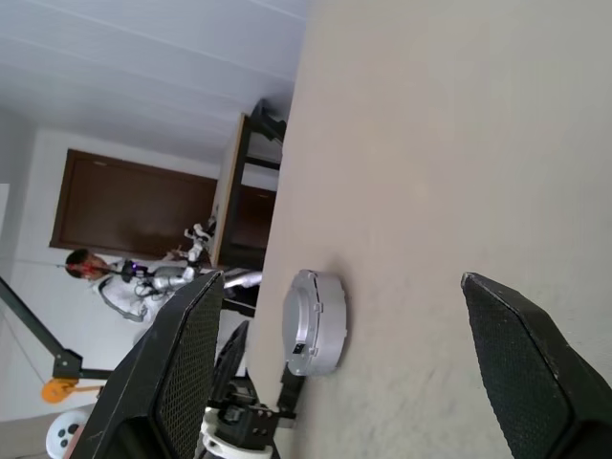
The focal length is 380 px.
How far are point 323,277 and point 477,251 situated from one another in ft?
0.52

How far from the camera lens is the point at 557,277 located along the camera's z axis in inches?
5.78

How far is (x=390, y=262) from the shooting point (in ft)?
0.86

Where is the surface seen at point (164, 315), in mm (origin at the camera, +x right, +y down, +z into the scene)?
(-28, 18, 78)

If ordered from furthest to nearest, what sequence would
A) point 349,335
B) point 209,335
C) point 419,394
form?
point 349,335
point 419,394
point 209,335

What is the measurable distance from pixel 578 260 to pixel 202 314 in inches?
5.44

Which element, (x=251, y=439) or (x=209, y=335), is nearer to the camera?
(x=209, y=335)

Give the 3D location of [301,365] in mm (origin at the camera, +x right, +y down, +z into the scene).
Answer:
(0, 116, 314)

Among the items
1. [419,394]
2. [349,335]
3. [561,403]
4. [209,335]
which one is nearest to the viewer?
[561,403]

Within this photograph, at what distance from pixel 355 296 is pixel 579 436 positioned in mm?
249

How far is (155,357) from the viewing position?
6.7 centimetres

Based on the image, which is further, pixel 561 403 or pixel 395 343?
pixel 395 343

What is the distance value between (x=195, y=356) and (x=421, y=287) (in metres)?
0.18

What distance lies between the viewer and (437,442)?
193mm

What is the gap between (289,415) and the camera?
38.2 cm

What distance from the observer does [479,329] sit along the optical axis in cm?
9.4

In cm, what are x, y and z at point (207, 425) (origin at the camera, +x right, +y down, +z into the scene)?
(-8.3, 17.6, 33.3)

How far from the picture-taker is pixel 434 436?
0.642 ft

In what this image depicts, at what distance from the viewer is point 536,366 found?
2.72 inches

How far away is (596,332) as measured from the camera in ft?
0.43

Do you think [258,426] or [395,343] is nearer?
[395,343]
